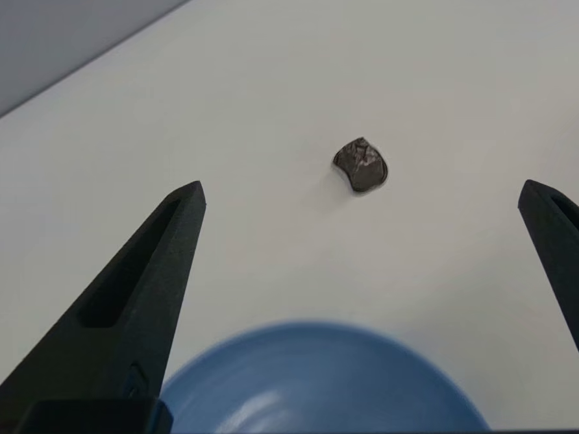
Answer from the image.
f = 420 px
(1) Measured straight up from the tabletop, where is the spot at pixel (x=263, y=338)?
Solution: It's 1.0 inches up.
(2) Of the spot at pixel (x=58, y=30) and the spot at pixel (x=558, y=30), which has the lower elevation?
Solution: It's the spot at pixel (x=558, y=30).
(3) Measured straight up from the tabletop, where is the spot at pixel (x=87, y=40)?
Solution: Its height is 0.6 inches.
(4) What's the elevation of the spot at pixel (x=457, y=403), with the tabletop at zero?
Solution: Its height is 0.9 inches.
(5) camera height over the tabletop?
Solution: The camera is at 10.0 inches.
